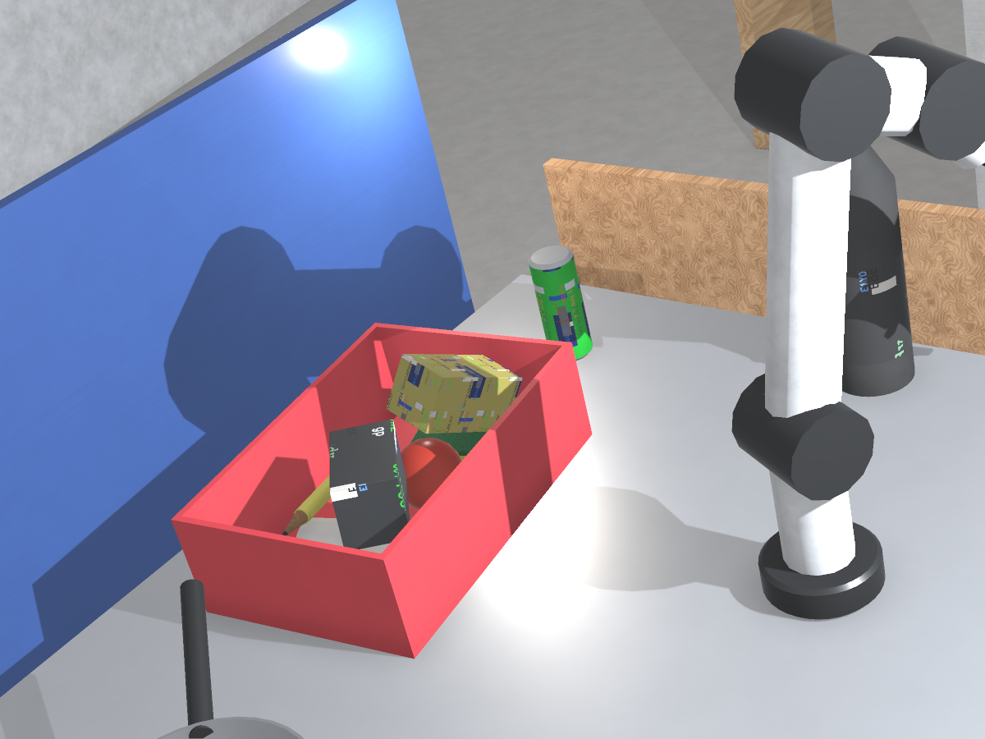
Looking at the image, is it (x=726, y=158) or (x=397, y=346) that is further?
(x=726, y=158)

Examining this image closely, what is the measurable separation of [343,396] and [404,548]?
1.177 ft

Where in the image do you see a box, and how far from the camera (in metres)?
[451, 392], 1.744 metres

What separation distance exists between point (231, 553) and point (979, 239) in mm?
892

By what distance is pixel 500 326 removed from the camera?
2.109 m

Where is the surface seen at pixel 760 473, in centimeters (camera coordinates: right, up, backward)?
(27.6, -10.7, -172.5)

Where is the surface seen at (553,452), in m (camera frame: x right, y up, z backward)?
(0.065, -0.089, -1.784)

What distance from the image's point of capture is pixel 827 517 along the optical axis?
1.482 meters

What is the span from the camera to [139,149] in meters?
1.840

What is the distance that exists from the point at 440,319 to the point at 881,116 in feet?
3.432

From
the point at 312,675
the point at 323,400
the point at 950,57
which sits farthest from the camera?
the point at 323,400

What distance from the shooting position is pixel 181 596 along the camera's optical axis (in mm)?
1518

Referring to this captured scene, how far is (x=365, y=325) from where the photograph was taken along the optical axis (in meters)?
2.170

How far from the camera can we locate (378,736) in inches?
59.47

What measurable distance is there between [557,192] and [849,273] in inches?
23.78

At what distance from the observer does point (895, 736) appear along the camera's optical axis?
137.6 cm

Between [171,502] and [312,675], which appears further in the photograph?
[171,502]

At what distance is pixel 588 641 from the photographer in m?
1.559
